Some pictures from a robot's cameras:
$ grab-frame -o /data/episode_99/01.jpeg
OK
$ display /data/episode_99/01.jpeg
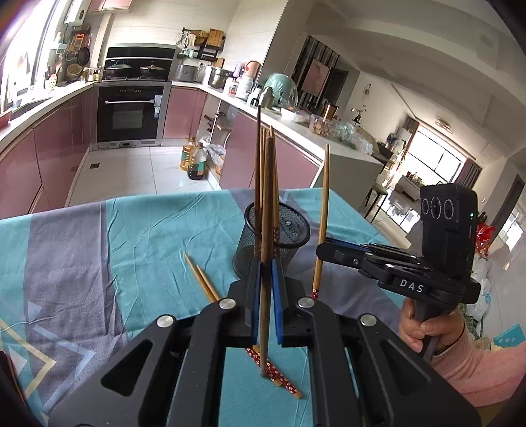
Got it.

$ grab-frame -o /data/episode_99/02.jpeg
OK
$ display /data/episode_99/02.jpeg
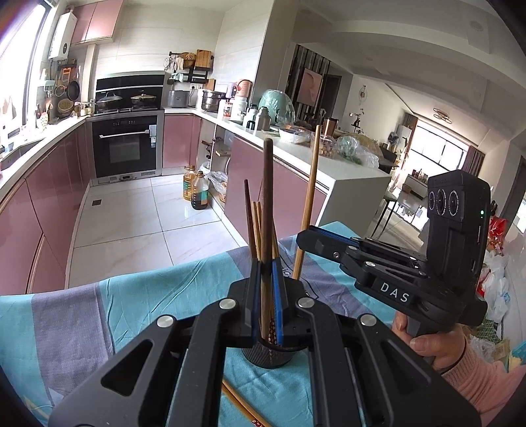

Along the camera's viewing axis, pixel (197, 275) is 33 cm out.
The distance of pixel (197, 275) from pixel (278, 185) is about 67 cm.
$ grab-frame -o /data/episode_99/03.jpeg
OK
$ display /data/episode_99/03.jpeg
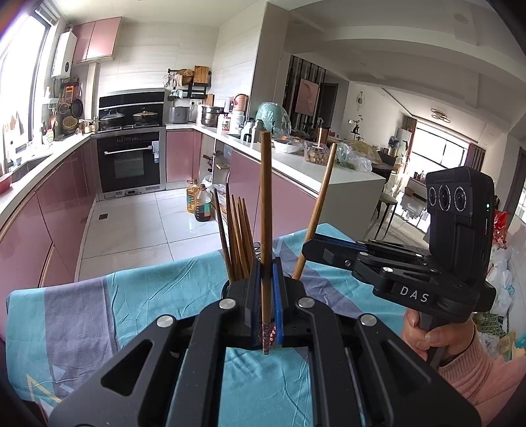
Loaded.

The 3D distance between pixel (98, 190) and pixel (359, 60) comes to 422 cm.
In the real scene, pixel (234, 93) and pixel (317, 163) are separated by 137 cm, point to point.
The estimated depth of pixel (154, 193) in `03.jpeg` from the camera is 211 cm.
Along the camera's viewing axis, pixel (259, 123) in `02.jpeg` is 123 cm out.
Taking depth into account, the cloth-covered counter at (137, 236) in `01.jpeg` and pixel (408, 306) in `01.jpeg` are 35 cm apart.
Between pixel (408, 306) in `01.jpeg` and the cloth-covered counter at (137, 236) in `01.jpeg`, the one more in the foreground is pixel (408, 306) in `01.jpeg`.
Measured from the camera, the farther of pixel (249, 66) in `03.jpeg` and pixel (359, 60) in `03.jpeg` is pixel (359, 60) in `03.jpeg`.
